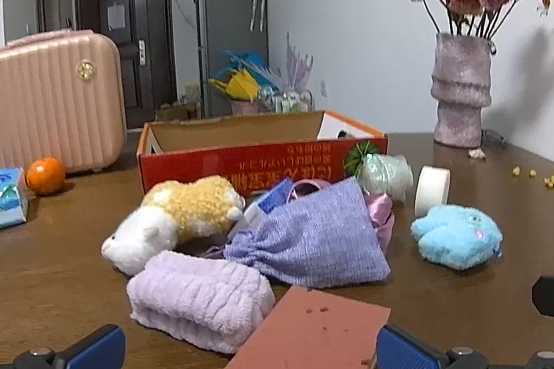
Figure out whether the lilac towel roll or the red cardboard box is nearer the camera.
Answer:
The lilac towel roll
The lilac towel roll: how wide?
Answer:
5.9 cm
The pink sponge — depth?
Answer:
20.6 cm
